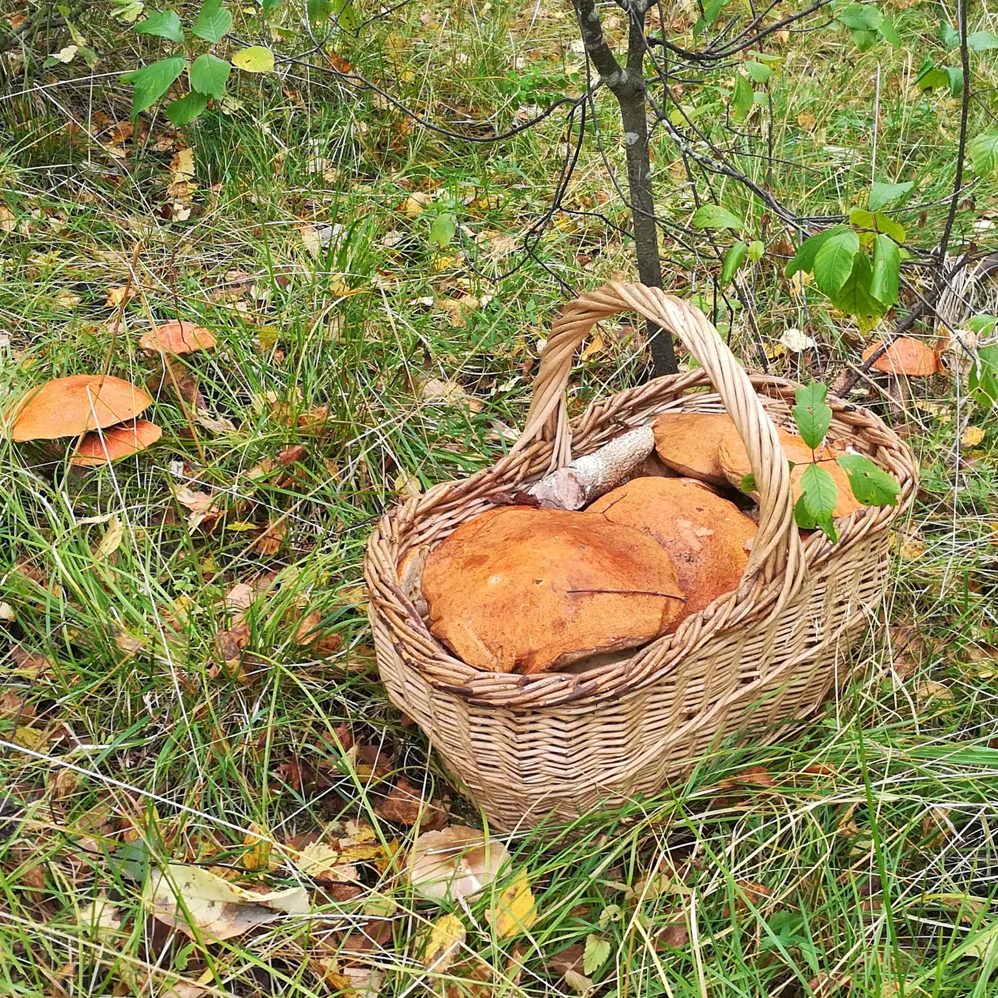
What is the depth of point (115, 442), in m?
1.250
